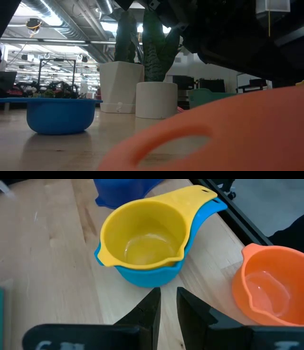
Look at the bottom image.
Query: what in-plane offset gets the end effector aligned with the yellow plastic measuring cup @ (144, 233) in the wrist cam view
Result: 21 millimetres left; 29 millimetres up
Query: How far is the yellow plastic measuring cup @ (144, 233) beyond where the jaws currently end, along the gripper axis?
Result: ~91 millimetres
